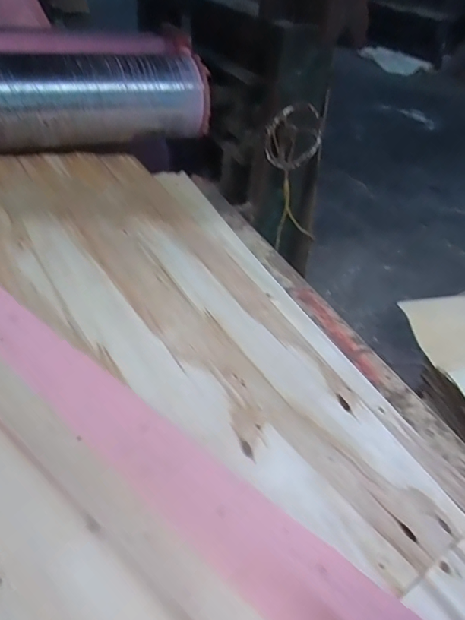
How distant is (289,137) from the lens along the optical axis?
1.134m

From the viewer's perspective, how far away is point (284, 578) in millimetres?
463

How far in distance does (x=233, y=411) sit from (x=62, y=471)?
246mm

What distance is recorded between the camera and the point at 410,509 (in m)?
0.610

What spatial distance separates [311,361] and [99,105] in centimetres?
77.3

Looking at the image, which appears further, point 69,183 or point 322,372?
point 69,183

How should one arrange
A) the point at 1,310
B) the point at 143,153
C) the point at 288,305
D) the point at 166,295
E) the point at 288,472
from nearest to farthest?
the point at 288,472 → the point at 1,310 → the point at 166,295 → the point at 288,305 → the point at 143,153

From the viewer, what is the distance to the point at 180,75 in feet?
3.767

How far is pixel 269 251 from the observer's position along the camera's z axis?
3.664 ft

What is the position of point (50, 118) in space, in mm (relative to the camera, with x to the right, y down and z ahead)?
(-412, -434, 1028)

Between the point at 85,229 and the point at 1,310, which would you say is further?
the point at 85,229

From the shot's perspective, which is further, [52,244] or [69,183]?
[69,183]

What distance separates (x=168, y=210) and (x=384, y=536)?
0.817m

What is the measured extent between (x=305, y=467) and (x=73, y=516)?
0.300m

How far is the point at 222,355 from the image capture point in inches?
29.82

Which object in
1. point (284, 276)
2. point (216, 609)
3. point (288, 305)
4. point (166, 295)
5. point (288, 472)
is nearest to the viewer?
point (216, 609)

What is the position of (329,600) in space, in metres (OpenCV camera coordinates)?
(0.096, 0.287, 0.448)

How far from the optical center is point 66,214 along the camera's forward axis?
0.951m

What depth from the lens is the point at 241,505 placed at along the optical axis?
508 millimetres

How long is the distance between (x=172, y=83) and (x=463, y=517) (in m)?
1.093

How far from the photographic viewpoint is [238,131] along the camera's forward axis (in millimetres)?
1285

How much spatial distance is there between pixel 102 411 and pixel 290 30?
2.971 feet

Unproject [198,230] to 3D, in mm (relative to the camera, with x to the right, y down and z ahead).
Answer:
(-79, -186, 1063)
